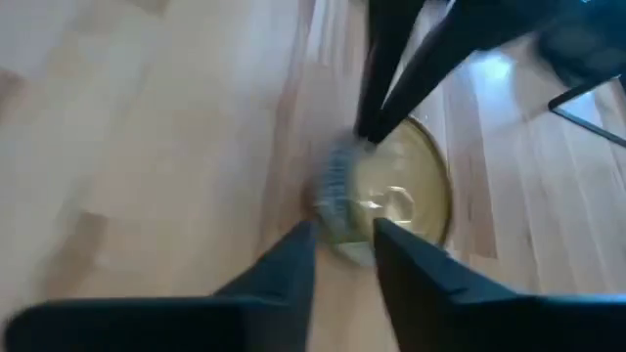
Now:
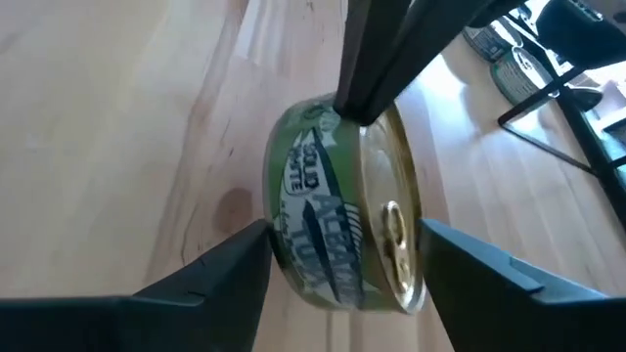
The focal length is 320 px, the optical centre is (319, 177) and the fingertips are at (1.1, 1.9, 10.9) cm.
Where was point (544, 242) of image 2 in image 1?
[582, 219]
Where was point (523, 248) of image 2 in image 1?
[560, 226]
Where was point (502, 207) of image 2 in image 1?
[542, 188]
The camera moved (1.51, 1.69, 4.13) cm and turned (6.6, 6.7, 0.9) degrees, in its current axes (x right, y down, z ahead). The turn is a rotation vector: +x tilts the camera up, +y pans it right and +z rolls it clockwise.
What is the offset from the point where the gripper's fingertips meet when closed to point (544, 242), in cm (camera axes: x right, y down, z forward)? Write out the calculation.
Same point in image 1: (582, 219)
Lens distortion: small
With the camera's turn undone = (582, 219) rotated by (-6.6, -6.7, -0.9) degrees = (530, 248)
Parallax in x = 530 - 544 = -14 px
Pixels from centre = 530 - 319 = 211 px
Depth = (focal length * move right - pixels from centre * move ahead) / parallax = (320 * 1.51 - 211 * 4.13) / (-14) = (483.2 - 871.43) / (-14) = -388.23 / (-14) = 27.7 cm
Right of the camera = (x - centre x) * depth / focal length = (544 - 319) * 27.7 / 320 = 19.5 cm
Down from the camera = (y - centre y) * depth / focal length = (242 - 177) * 27.7 / 320 = 5.6 cm
From the fingertips = (right, down, depth) - fingertips = (19.5, 5.6, 27.7) - (1.1, 1.9, 10.9) = (18.4, 3.7, 16.8) cm
Would the fingertips close on that exact spot? no
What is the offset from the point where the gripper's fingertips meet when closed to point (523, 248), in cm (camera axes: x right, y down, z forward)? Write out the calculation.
Same point in image 1: (560, 226)
Lens distortion: small
With the camera's turn undone = (560, 226) rotated by (-6.6, -6.7, -0.9) degrees = (511, 256)
Parallax in x = 511 - 523 = -12 px
Pixels from centre = 511 - 319 = 192 px
Depth = (focal length * move right - pixels from centre * move ahead) / parallax = (320 * 1.51 - 192 * 4.13) / (-12) = (483.2 - 792.96) / (-12) = -309.76 / (-12) = 25.8 cm
Right of the camera: about 16.6 cm
Down from the camera: about 5.8 cm
From the fingertips = (right, down, depth) - fingertips = (16.6, 5.8, 25.8) - (1.1, 1.9, 10.9) = (15.5, 3.9, 14.9) cm
Would the fingertips close on that exact spot? no
